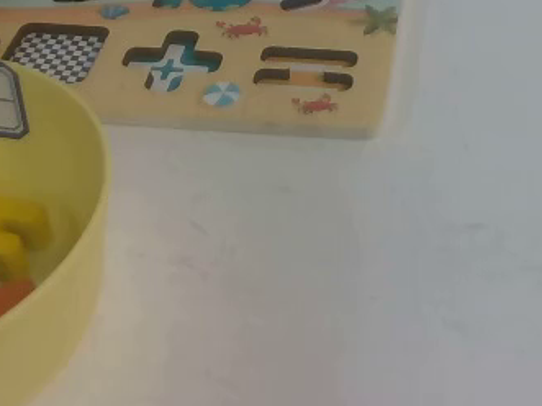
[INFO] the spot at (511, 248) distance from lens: 27.9 centimetres
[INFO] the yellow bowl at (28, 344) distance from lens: 24.2 centimetres
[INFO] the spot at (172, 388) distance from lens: 25.8 centimetres
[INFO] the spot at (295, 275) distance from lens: 28.0 centimetres
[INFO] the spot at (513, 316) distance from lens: 26.2 centimetres
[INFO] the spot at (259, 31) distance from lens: 35.2 centimetres
